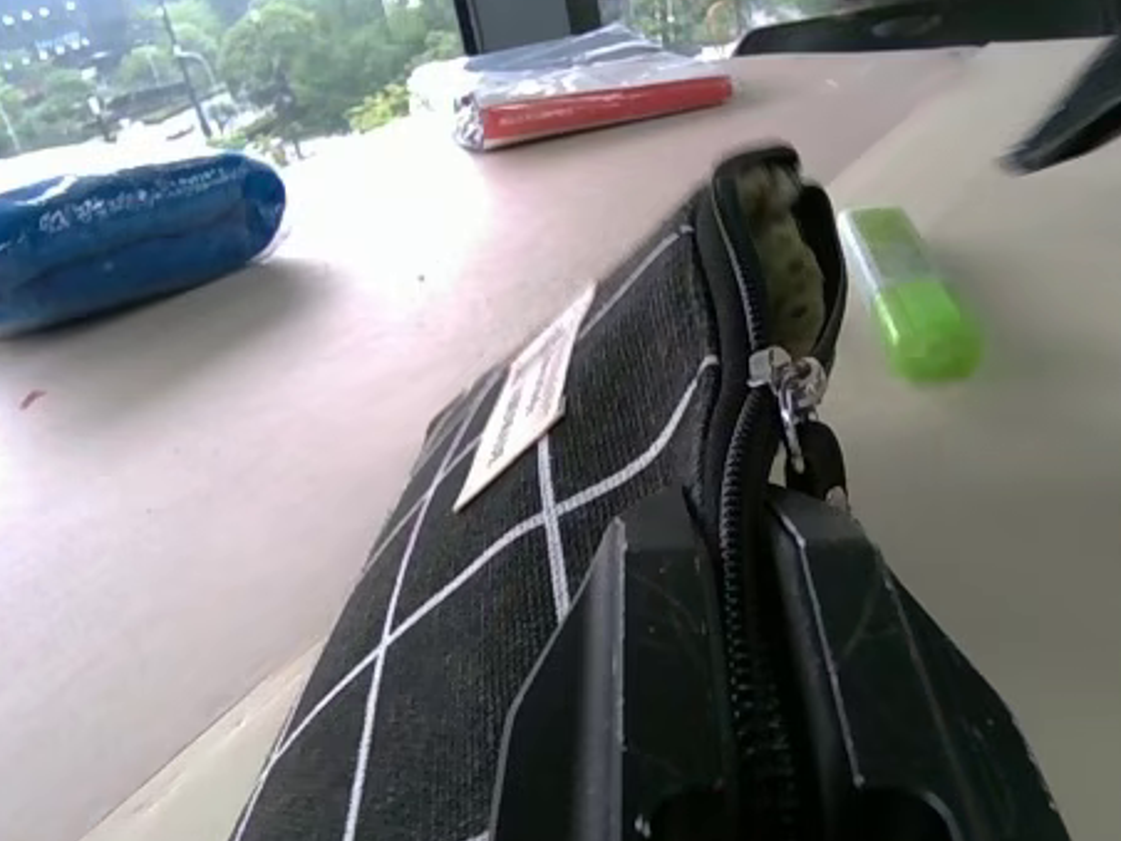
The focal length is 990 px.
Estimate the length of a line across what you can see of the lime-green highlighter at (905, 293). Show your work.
Actual span ≈ 2.3 cm
Edge pixels: (872, 308), (943, 278)
Apparent span = sqrt((943 - 872)^2 + (308 - 278)^2) = 77 px
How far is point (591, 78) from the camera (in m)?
0.582
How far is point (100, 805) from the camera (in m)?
0.182
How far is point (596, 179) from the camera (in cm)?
49.8
